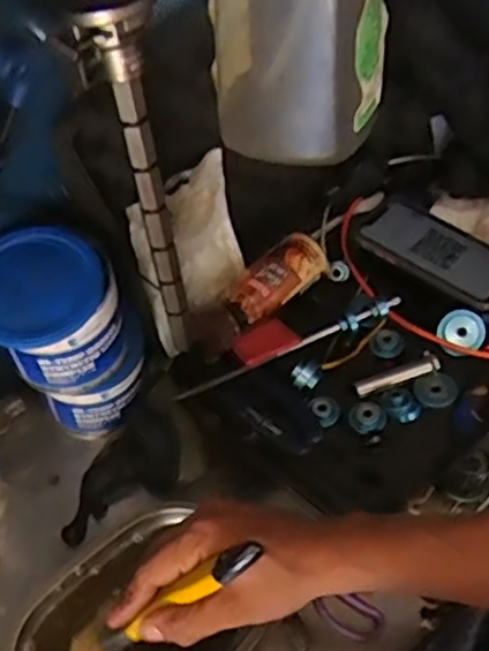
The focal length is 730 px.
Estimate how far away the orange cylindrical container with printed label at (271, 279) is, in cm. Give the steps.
Opposite edges: (232, 312), (320, 246)
True size ≈ 10.3 cm
Size in the image = √((320 − 232)² + (312 − 246)²) = 110 px
Distance = focal length × true size / size in the image = 730 × 10.3 / 110 = 68.4 cm
